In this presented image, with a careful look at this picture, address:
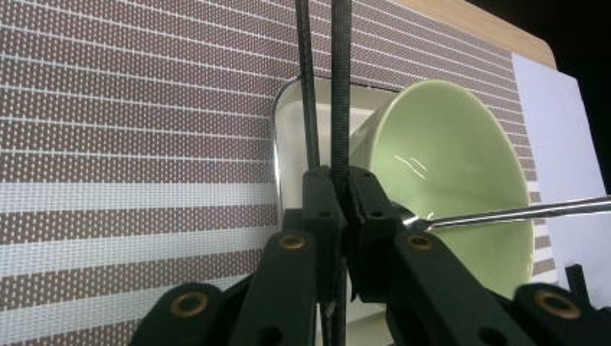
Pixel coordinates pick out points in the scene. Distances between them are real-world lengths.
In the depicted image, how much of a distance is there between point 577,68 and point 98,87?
2.389 ft

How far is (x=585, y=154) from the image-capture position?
0.420 metres

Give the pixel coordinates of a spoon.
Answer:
(519, 211)

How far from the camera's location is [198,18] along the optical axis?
0.545ft

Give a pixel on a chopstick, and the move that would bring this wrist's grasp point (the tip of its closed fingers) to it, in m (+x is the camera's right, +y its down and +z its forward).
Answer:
(340, 87), offset (0.001, -0.033, -0.022)

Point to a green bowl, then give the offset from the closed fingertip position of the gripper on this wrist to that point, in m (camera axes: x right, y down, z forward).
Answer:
(454, 166), offset (0.084, -0.012, 0.082)

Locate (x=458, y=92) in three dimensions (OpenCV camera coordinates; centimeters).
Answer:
(7.9, -4.1, 16.1)

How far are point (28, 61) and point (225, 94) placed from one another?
0.080m

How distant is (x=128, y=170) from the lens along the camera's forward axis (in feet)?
0.444

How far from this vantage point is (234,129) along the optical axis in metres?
0.164

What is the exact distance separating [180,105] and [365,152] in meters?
0.098

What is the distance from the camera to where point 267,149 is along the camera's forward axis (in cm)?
17.2

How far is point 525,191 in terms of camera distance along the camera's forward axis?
17.7 cm

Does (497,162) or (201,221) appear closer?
(201,221)

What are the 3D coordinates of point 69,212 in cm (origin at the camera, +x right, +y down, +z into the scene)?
(-9.3, 1.6, 12.2)

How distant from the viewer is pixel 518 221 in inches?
6.93

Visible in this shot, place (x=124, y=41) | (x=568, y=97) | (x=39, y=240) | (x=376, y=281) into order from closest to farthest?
(x=376, y=281) < (x=39, y=240) < (x=124, y=41) < (x=568, y=97)

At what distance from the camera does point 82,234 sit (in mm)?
123

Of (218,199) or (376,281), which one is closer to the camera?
(376,281)

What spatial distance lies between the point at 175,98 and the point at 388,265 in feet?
0.416
